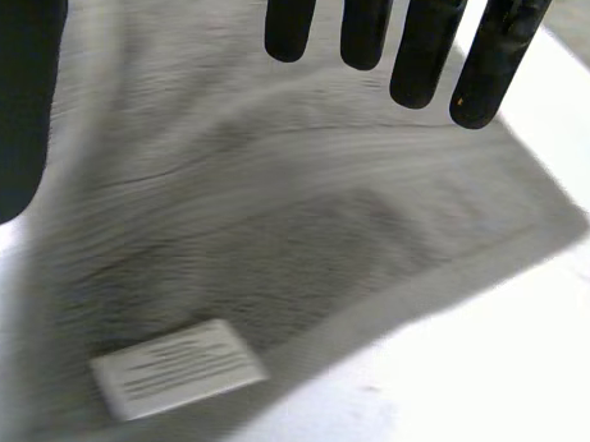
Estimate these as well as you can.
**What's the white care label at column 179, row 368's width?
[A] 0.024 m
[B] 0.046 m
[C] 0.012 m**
A

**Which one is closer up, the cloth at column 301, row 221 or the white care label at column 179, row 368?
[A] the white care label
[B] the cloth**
A

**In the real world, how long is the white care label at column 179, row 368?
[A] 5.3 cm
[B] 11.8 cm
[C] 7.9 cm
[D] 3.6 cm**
A

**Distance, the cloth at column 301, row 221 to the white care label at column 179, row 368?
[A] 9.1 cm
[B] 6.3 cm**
A

